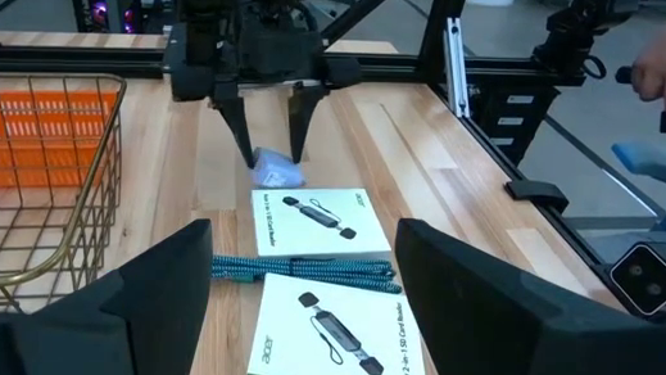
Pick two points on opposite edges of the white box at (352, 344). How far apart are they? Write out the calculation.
True span ≈ 11.5 cm
Edges: (255, 330), (421, 355)
Apparent span = √((421 - 255)² + (355 - 330)²) = 168 px
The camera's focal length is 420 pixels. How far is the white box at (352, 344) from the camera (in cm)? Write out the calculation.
Depth = focal length × true span / apparent span = 420 × 11.5 / 168 = 28.8 cm
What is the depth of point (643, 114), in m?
2.60
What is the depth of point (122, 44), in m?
0.72
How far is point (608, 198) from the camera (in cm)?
190.6
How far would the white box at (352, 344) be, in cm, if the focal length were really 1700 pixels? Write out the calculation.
Depth = focal length × true span / apparent span = 1700 × 11.5 / 168 = 116.4 cm
